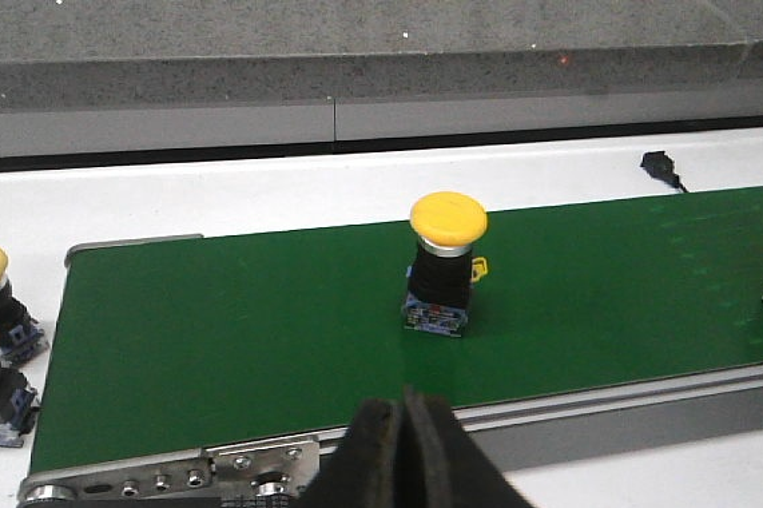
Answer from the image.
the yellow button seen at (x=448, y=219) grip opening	3.7 cm
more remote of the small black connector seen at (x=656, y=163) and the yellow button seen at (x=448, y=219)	the small black connector
